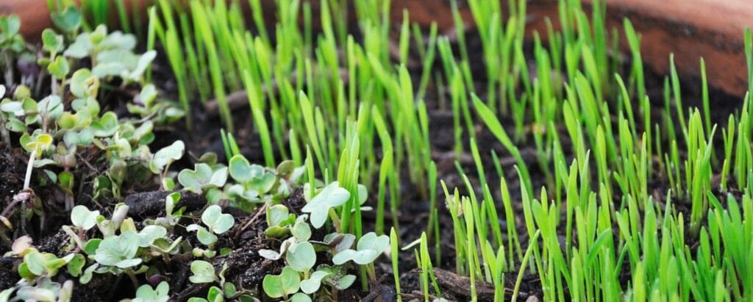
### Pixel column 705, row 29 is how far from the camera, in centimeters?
The depth is 44.6 centimeters.

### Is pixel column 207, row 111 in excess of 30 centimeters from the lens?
yes

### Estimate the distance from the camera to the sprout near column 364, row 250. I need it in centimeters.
Its depth is about 35.8 centimeters.

